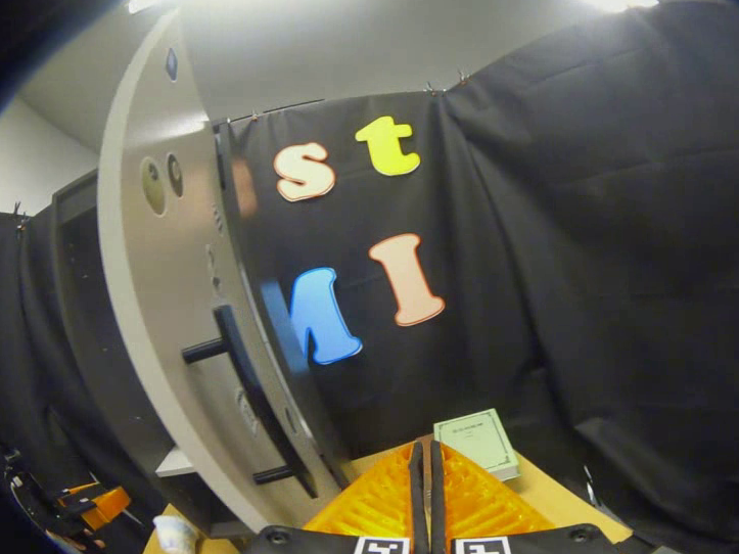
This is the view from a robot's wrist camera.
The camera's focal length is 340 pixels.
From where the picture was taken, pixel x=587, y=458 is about 857 mm away.
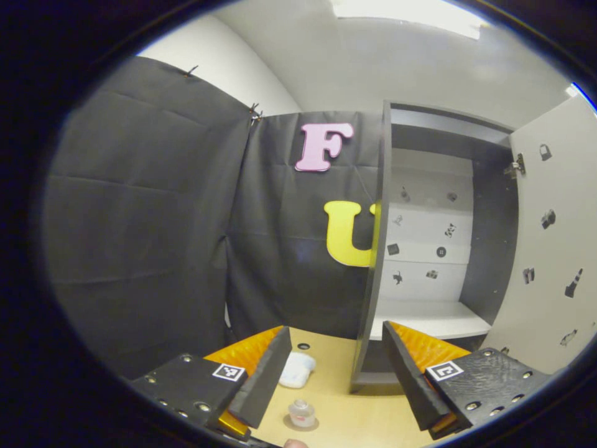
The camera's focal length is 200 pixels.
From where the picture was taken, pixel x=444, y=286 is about 545 mm away.
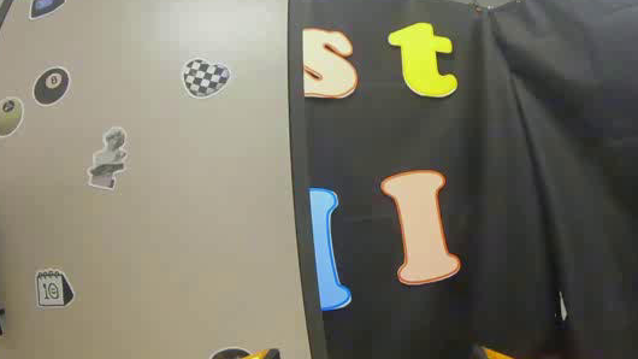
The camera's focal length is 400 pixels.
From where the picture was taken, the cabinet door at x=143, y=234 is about 339 mm away.
